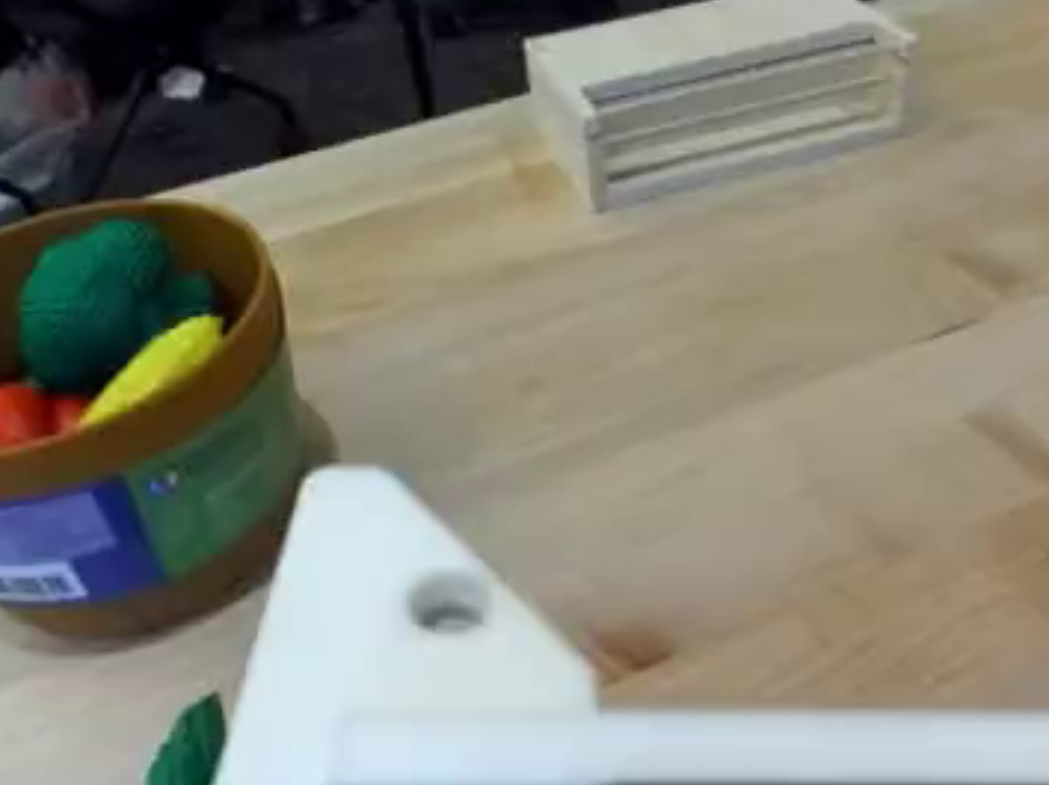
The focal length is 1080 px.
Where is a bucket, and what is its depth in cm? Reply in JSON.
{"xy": [105, 525], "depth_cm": 32.4}
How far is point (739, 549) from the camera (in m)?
0.372
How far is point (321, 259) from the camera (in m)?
0.542
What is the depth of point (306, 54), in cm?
299.7
